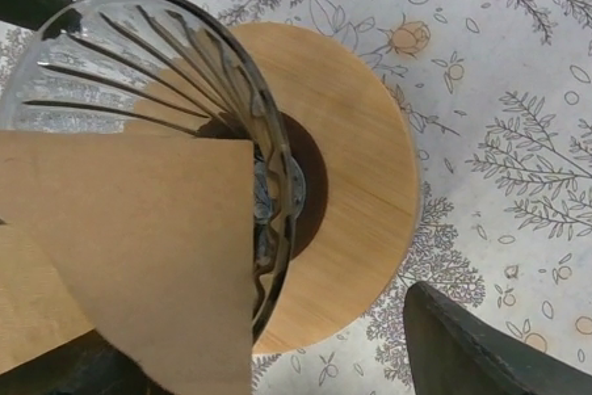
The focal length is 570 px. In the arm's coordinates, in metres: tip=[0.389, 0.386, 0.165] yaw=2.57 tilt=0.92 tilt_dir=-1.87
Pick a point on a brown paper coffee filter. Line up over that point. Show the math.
Brown paper coffee filter: at (72, 194)
Spot straight below the gripper: (293, 294)
Error right in the picture ≈ -0.024 m
Error up in the picture ≈ 0.024 m
Picture right, in the arm's axes = (cos(yaw), sin(yaw)) = (cos(2.57), sin(2.57)) = (-0.841, 0.541)
Picture up, in the arm's axes = (-sin(yaw), cos(yaw)) = (-0.541, -0.841)
Move = error right × picture right + error up × picture up = -0.024 × (-0.841, 0.541) + 0.024 × (-0.541, -0.841) = (0.007, -0.033) m
Target = tip + move = (0.389, 0.386) + (0.007, -0.033) = (0.396, 0.353) m
Distance to move = √(0.007² + (-0.033)²) = 0.034 m
Lined up before moving (within 0.02 m)? 0.034 ≥ 0.02, so no
